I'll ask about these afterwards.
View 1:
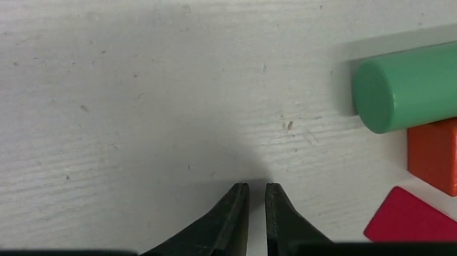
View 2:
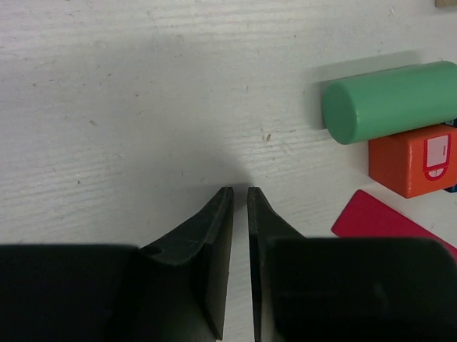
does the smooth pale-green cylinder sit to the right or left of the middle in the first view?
right

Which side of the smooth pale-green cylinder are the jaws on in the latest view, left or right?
left

